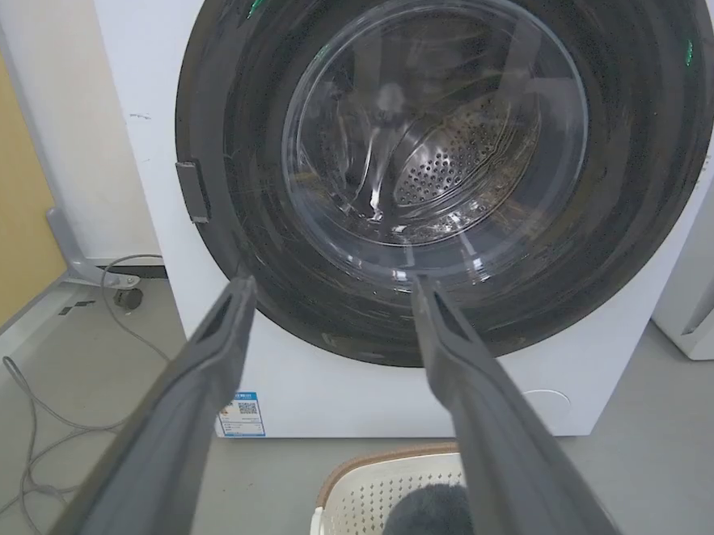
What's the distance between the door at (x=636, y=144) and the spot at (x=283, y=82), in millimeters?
325 mm
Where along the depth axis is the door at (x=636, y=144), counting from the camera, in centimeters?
The camera is 35.8 cm from the door at (x=636, y=144).
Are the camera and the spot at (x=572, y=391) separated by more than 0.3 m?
yes
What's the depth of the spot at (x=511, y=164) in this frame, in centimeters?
44.0 cm.
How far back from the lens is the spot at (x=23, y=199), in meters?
About 0.847 m.
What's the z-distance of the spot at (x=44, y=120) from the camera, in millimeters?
About 862 mm from the camera.
